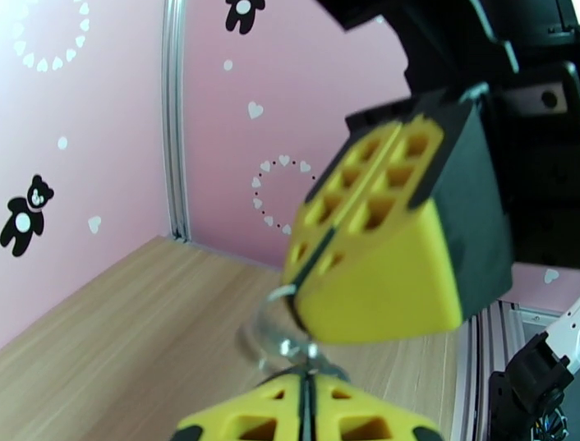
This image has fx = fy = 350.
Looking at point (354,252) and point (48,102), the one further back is point (48,102).
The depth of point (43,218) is 50 centimetres.
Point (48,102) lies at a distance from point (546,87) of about 66 centimetres.
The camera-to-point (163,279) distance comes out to 64 centimetres.
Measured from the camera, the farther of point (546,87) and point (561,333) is point (561,333).
